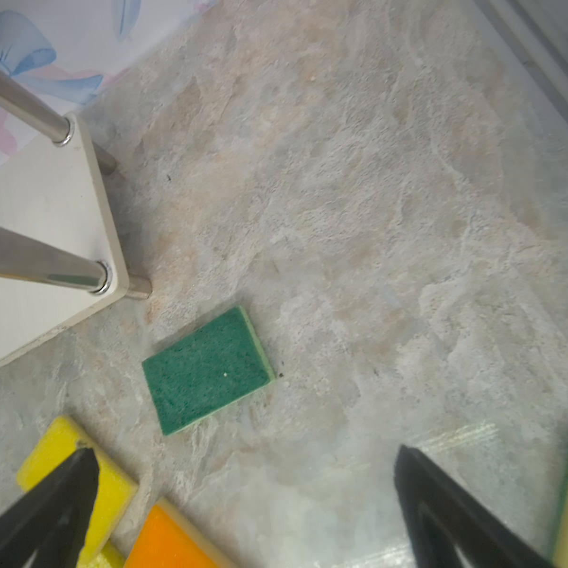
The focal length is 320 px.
Vertical direction in the photo, the green sponge seen at (202, 373) to the orange sponge seen at (171, 545): down.
The sideways direction that takes the gripper toward the green sponge seen at (202, 373) is left.
Looking at the gripper, you'd find the orange sponge seen at (171, 545) off to the left in this shot.
